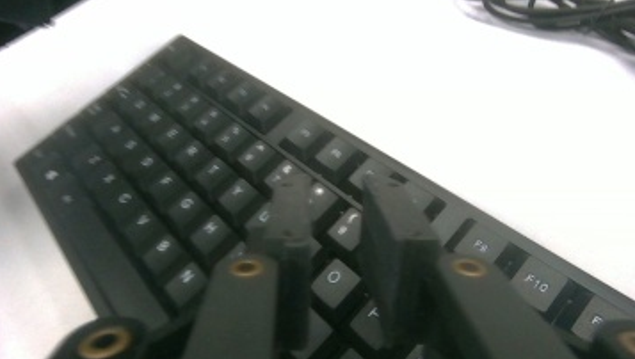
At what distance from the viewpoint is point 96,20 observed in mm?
322

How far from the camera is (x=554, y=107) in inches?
7.26

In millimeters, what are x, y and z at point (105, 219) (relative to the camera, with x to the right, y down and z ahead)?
(-101, 19, 179)

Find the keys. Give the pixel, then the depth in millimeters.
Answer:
(175, 180), 175 millimeters

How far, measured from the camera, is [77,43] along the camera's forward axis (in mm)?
306

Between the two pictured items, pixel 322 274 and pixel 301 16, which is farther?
pixel 301 16

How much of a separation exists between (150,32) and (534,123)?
27.0 cm

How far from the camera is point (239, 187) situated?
0.539 feet

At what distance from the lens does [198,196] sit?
0.566ft

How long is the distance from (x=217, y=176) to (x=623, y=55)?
0.20 meters

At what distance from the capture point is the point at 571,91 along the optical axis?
18.8 cm

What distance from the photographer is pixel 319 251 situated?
0.14 metres

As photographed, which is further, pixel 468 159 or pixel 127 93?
pixel 127 93

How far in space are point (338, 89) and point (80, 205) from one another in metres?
0.15

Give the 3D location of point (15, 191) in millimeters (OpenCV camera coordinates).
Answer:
(-180, 7, 222)

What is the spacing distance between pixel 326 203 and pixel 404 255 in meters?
0.08

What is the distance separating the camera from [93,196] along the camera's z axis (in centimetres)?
18.6

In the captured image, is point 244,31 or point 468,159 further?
point 244,31
